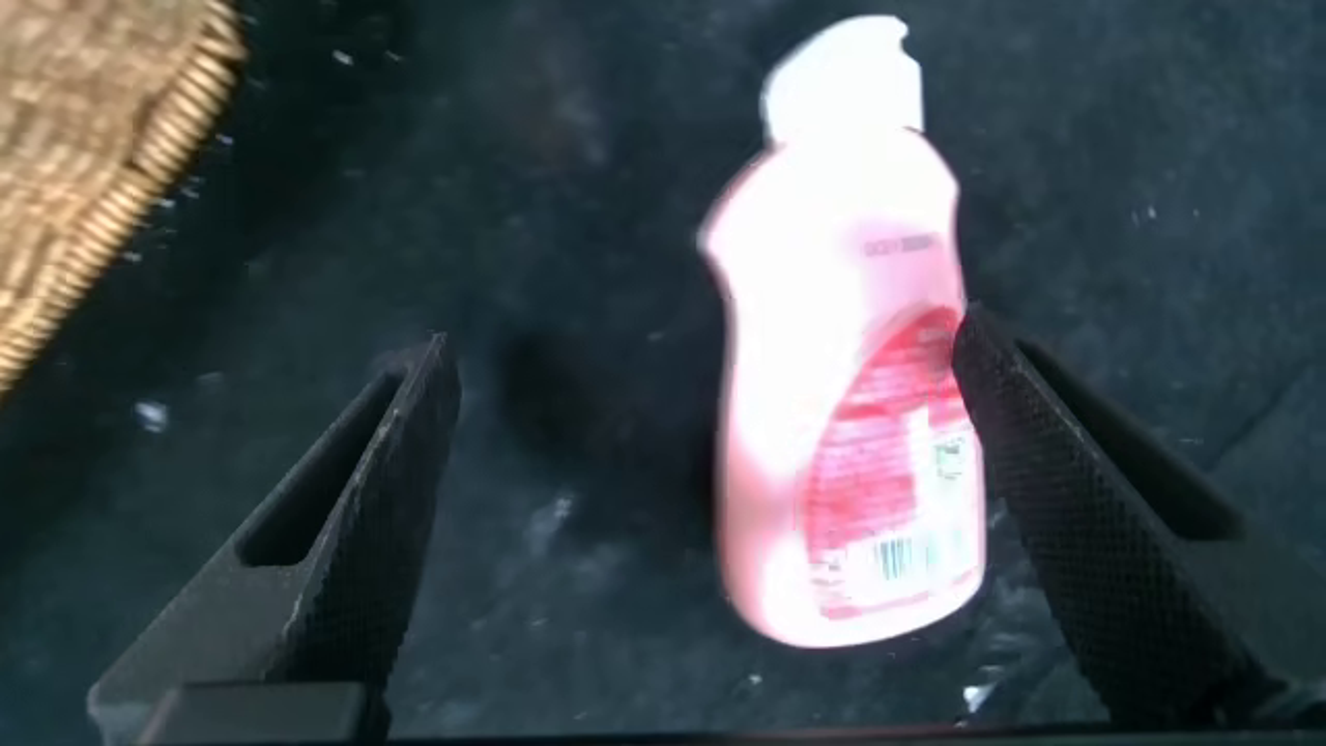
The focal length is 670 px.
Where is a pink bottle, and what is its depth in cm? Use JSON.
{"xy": [850, 448], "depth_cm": 11.8}
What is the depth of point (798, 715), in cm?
15.8
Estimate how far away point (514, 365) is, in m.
0.146
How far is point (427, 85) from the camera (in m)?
0.139
